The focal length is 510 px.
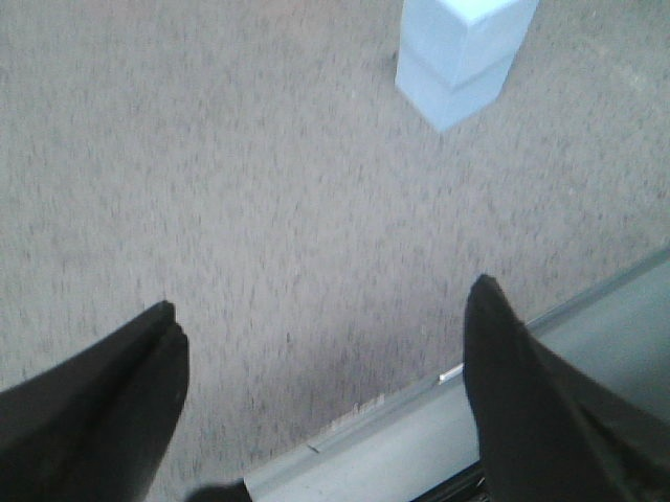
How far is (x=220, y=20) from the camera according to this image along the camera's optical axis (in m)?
0.451

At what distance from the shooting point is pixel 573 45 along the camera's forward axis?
0.433m

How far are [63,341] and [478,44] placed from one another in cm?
32.9

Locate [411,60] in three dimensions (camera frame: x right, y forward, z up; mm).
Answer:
(56, 378, 123)

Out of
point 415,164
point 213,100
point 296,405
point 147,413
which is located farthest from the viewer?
point 213,100

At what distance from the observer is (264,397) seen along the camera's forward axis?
319 mm

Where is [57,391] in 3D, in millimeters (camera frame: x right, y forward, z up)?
(-39, 73, -23)

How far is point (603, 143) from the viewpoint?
0.392 m

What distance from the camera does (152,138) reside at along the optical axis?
0.400 meters

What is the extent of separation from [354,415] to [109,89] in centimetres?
31.8

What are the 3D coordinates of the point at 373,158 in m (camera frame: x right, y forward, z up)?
(0.028, 0.390, 0.053)

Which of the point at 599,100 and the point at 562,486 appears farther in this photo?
the point at 599,100

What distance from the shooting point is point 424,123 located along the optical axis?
40.3 centimetres

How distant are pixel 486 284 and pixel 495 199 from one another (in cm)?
27.8

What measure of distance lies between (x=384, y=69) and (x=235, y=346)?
0.251 metres

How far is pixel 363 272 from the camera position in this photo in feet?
1.157

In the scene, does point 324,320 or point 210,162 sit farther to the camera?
point 210,162

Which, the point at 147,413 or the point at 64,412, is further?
the point at 147,413

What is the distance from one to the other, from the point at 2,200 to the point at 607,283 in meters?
0.433

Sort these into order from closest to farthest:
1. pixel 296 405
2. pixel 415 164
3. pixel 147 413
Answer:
1. pixel 147 413
2. pixel 296 405
3. pixel 415 164

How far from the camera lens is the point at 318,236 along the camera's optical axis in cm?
36.4

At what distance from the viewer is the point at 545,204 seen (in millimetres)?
372

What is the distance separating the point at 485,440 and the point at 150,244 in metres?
0.309
